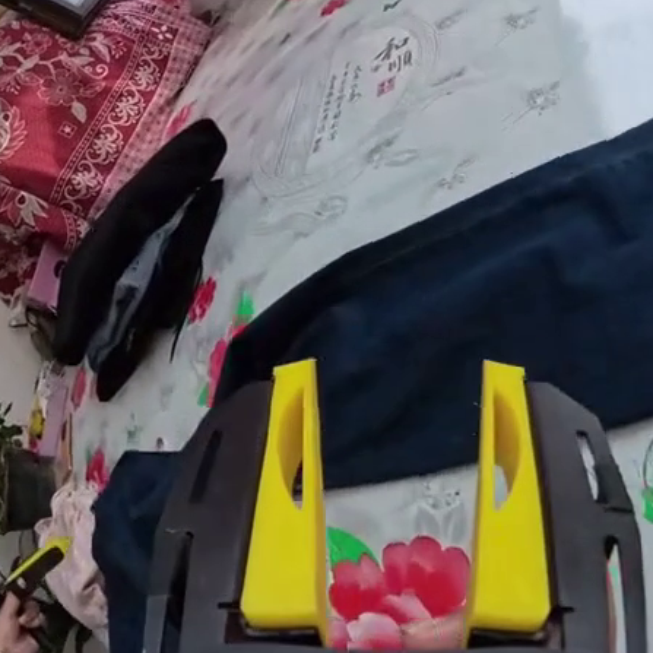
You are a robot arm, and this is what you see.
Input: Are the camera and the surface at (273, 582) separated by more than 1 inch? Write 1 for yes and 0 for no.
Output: 1
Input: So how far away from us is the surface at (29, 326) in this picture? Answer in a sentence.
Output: The surface at (29, 326) is at a depth of 49.9 inches.
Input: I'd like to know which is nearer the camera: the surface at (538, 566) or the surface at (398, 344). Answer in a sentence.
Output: When the surface at (538, 566) and the surface at (398, 344) are compared by distance to the camera, the closer is the surface at (538, 566).
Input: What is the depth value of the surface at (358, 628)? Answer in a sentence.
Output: From the viewpoint of this photo, the surface at (358, 628) is 11.2 inches away.
